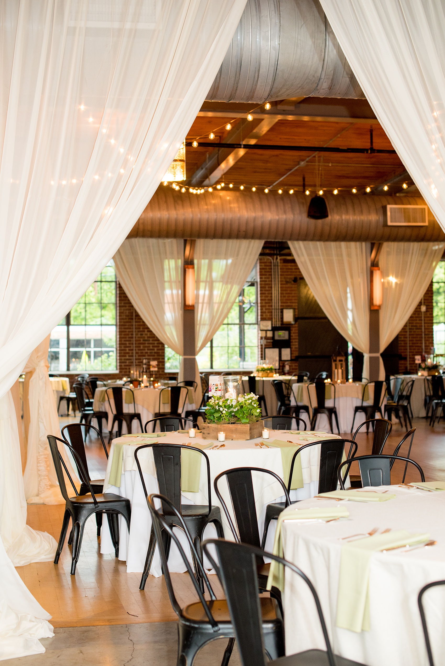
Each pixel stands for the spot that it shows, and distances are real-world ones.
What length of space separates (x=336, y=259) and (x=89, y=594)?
9.01 metres

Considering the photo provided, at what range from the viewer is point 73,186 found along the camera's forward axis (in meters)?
3.53

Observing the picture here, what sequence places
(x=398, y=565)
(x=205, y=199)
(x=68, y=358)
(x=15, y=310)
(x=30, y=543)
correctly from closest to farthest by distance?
(x=398, y=565)
(x=15, y=310)
(x=30, y=543)
(x=205, y=199)
(x=68, y=358)

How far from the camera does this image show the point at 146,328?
15.4 meters

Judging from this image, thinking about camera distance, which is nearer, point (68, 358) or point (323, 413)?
point (323, 413)

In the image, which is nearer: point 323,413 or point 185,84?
point 185,84

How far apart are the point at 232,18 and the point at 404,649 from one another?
3397 millimetres

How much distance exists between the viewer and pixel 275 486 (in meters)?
4.21

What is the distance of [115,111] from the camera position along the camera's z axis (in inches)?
140

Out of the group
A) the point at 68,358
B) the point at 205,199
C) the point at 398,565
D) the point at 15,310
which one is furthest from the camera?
the point at 68,358

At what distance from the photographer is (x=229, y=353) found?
16234 mm

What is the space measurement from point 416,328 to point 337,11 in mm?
13514

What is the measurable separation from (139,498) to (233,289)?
7.84m

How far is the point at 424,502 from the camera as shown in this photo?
9.37 ft

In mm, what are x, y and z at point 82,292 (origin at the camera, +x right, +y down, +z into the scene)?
(-788, -231, 3479)

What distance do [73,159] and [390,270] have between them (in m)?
9.47

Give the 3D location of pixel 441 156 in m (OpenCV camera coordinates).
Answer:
(1.33, -1.07, 3.74)

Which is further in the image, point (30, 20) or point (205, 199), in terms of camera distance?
point (205, 199)

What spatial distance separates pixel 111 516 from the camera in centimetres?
470

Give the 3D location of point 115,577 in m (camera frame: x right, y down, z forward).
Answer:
(-0.72, 1.66, 4.17)

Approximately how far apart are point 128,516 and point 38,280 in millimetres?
1852

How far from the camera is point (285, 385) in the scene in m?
12.3

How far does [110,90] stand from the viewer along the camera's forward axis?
356cm
